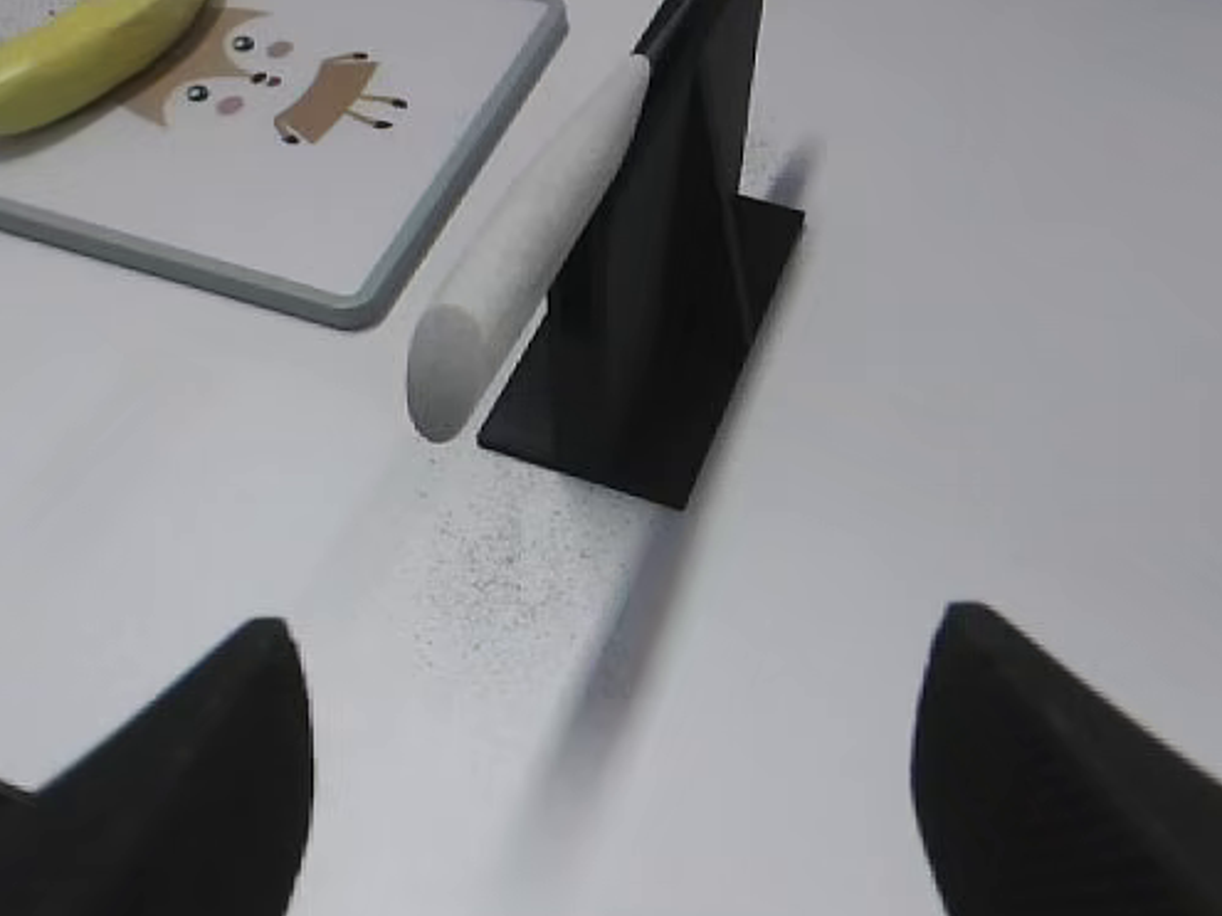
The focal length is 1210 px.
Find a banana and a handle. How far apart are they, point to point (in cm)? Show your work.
Banana: at (67, 62), depth ≈ 50.4 cm
Handle: at (494, 290), depth ≈ 27.1 cm
Difference across the image ≈ 23.8 cm
Depth difference = 50.4 - 27.1 = 23.3 cm
Distance = √(difference across the image² + depth difference²) = √(23.8² + 23.3²) = 33.3 cm
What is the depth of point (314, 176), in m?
0.502
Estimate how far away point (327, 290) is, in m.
0.465
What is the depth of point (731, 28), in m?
0.395
